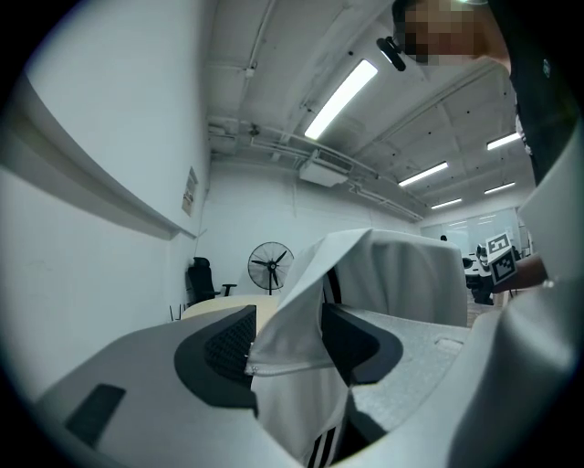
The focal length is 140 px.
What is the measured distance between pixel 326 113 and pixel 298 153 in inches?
46.46

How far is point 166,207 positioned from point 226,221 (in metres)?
1.364

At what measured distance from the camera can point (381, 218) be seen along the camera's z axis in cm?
428.5

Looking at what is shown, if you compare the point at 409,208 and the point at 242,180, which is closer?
the point at 242,180

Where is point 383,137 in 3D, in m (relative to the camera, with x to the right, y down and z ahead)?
(1.776, -1.906, 2.071)

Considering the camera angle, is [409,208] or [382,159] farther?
[409,208]

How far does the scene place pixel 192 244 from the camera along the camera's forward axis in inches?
74.09

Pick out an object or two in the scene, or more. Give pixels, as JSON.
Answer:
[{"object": "white cloth", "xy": [300, 320]}]

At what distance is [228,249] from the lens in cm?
223.7

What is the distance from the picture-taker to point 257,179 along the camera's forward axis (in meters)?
2.644

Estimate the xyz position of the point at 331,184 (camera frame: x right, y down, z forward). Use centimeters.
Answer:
(92.5, -120.8, 309.2)

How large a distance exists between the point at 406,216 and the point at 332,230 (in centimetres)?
482.8

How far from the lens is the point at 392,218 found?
15.275 feet

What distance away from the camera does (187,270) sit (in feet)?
5.469

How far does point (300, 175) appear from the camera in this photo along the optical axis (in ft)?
9.324

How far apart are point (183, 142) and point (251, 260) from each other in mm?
1781

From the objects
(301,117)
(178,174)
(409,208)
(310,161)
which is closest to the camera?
(178,174)

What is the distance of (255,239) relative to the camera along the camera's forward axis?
2.460 meters
